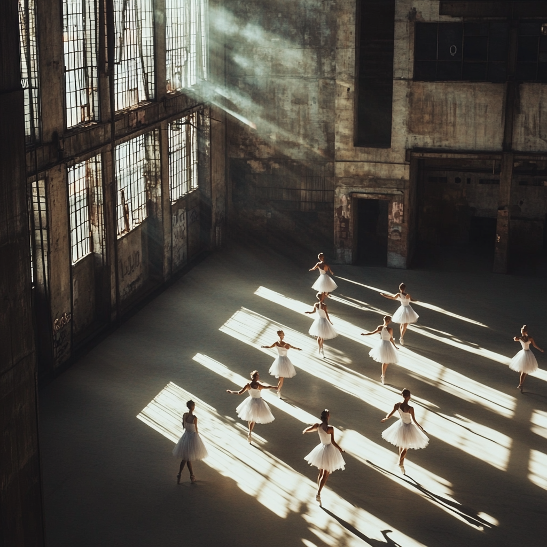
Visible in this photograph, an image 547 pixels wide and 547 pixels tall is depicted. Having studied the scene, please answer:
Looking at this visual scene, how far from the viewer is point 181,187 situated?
27750 mm

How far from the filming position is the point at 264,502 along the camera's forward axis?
569 inches

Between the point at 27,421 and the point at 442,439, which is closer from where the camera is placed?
the point at 27,421

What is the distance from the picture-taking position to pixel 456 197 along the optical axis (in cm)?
3075

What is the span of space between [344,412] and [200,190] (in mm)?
13121

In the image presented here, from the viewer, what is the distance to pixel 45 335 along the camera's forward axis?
18906 millimetres

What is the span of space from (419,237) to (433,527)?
18.7 meters

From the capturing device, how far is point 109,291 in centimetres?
2212

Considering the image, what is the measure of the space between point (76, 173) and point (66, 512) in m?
9.08

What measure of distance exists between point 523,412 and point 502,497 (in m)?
3.78

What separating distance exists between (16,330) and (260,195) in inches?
801

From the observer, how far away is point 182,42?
27.1m

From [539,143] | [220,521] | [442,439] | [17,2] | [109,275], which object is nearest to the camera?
[17,2]

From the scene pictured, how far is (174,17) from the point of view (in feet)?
85.9

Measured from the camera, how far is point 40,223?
60.6 ft

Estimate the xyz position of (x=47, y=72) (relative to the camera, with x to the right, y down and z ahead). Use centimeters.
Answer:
(-479, -425, 1839)

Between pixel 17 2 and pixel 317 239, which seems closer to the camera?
pixel 17 2

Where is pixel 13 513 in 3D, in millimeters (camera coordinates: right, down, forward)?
(-3237, 2984, 10812)

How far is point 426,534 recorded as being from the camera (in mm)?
13625

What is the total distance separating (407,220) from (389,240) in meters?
0.88

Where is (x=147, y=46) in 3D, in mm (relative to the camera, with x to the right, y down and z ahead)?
(-3510, -6326, 24219)

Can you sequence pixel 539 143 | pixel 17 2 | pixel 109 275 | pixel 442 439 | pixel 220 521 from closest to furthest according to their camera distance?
pixel 17 2
pixel 220 521
pixel 442 439
pixel 109 275
pixel 539 143
